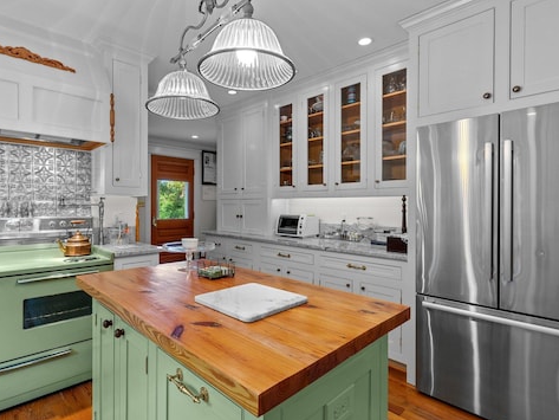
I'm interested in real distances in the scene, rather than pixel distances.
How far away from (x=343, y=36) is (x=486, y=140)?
134 centimetres

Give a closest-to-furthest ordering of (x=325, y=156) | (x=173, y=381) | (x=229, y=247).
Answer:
(x=173, y=381) < (x=325, y=156) < (x=229, y=247)

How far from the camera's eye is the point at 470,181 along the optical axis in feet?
6.96

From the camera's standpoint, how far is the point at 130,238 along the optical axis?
122 inches

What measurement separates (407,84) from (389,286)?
1.57 m

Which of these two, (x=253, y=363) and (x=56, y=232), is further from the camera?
(x=56, y=232)

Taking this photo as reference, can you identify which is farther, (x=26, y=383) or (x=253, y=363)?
(x=26, y=383)

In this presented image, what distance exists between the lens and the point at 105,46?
2681 mm

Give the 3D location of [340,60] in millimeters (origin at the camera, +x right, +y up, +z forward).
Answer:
(556, 1367, 3116)

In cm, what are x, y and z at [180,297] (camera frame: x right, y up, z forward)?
(-40, -35, 134)

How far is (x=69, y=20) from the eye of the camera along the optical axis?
230cm

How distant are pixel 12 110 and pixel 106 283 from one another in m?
1.59

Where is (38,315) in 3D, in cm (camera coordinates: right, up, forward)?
(-159, -69, 216)

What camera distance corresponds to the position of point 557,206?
1847mm

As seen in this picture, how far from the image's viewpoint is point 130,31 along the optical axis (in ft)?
8.18

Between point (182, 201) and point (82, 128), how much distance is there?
390 cm

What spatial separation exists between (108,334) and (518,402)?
2.22 metres

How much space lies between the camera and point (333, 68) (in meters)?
3.25

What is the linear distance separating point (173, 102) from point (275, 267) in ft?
7.05

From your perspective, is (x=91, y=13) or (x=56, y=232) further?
(x=56, y=232)

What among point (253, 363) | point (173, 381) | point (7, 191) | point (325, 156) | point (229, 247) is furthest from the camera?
point (229, 247)

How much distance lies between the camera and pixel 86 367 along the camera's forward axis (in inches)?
92.5

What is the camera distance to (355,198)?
3.49 m
